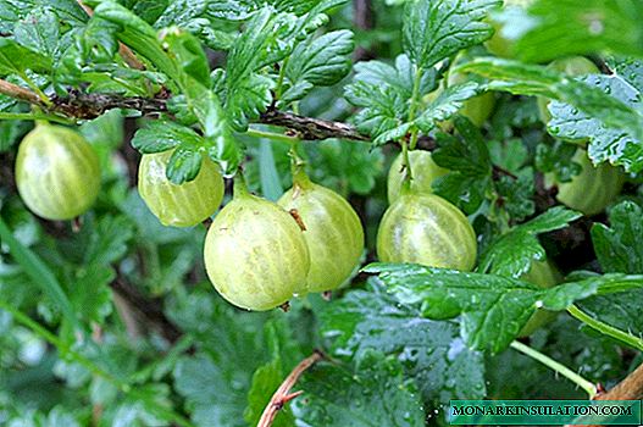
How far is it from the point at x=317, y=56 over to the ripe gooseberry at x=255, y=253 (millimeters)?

roughly 47 millimeters

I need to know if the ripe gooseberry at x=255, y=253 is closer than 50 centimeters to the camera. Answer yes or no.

yes

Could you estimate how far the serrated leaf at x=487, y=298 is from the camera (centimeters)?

roughly 22.2 centimeters

